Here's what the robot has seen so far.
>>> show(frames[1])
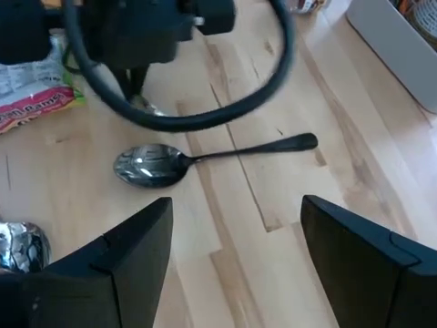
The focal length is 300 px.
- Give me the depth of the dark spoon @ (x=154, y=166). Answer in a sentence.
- The estimated depth of the dark spoon @ (x=154, y=166) from the camera is 0.262 m.
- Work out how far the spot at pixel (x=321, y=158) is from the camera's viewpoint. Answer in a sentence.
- In this image, the depth of the spot at pixel (x=321, y=158) is roughly 0.310 m.
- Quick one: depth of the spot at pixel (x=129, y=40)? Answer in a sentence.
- From the viewpoint of this photo, the spot at pixel (x=129, y=40) is 0.174 m away.
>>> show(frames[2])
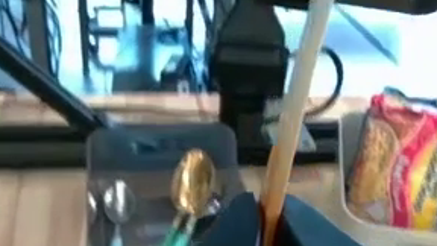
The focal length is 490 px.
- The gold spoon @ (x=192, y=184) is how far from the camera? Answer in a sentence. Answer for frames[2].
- Seen from the camera, the gold spoon @ (x=192, y=184) lies at a depth of 0.462 m.
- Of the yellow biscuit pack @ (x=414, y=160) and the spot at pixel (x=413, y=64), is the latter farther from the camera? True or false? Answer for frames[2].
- true
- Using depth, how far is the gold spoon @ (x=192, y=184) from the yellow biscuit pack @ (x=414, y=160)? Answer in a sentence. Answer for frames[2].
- Taking depth into account, the gold spoon @ (x=192, y=184) and the yellow biscuit pack @ (x=414, y=160) are 0.208 m apart.
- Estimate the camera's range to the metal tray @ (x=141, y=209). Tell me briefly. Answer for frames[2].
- The metal tray @ (x=141, y=209) is at a depth of 0.489 m.
